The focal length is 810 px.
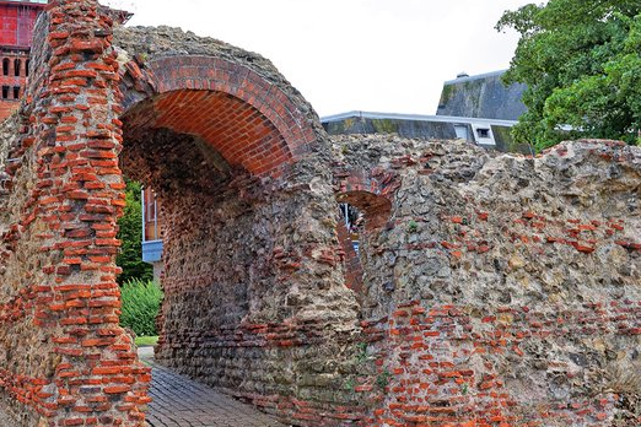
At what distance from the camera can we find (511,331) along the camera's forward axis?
826 centimetres

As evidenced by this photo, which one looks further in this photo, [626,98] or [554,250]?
[626,98]

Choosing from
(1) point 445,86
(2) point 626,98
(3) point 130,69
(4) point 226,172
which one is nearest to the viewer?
(3) point 130,69

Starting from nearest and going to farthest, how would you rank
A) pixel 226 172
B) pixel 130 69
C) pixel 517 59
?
1. pixel 130 69
2. pixel 226 172
3. pixel 517 59

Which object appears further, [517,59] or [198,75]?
[517,59]

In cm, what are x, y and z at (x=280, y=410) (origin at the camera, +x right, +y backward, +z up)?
(-53, -1080, -262)

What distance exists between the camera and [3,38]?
38.2 metres

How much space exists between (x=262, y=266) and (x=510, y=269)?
4.39 meters

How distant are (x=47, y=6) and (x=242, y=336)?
5.38 m

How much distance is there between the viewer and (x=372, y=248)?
8756mm

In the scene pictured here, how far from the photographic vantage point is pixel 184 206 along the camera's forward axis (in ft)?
46.6

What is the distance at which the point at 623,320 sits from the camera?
9.06m

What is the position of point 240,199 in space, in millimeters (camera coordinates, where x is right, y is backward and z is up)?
(-1234, -12559, 217)

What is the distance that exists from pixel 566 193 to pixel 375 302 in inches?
101

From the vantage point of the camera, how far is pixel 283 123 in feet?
38.6

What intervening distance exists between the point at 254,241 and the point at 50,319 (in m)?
4.33

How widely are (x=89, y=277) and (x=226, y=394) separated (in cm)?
463

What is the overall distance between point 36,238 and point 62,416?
6.61 feet

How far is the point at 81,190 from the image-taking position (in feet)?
27.4

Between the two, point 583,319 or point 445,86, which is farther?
point 445,86

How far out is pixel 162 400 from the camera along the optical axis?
11689 millimetres

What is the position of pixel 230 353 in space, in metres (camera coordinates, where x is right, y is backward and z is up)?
(-1.37, -12.44, -2.14)

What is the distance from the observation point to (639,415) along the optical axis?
8.67 metres
